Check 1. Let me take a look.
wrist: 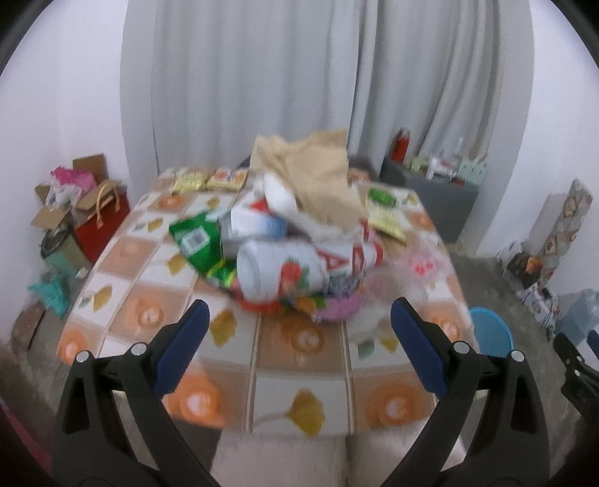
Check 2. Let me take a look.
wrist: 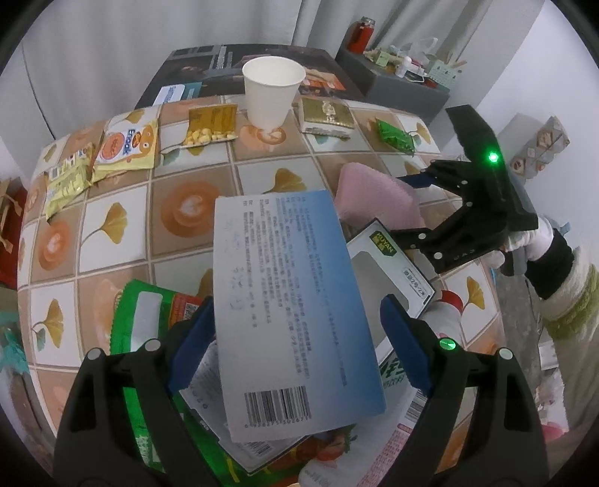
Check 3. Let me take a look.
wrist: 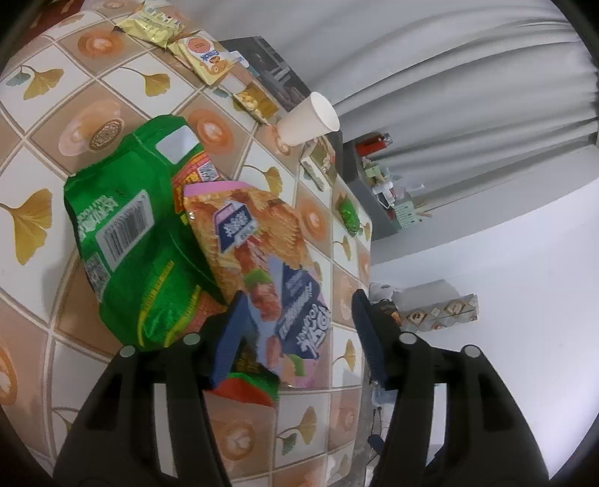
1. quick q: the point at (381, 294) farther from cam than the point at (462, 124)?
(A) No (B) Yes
B
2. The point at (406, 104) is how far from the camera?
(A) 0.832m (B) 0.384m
A
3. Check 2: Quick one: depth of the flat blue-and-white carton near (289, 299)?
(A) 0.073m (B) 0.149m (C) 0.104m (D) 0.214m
C
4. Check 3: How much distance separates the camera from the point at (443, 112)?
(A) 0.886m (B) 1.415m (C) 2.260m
A
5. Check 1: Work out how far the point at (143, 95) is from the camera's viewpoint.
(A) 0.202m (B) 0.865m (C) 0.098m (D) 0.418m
B
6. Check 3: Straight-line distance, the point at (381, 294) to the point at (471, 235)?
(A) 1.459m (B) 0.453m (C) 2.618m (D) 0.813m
D
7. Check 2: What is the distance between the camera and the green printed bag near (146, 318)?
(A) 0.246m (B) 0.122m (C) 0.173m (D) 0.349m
B
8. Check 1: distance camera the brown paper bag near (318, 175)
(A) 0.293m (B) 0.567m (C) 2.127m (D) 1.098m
A
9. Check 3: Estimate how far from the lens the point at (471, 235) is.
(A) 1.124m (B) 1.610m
A
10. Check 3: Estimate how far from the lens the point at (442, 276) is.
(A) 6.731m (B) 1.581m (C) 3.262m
B
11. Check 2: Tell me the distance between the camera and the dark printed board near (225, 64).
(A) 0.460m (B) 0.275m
A
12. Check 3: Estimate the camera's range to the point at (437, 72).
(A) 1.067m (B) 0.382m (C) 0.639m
C
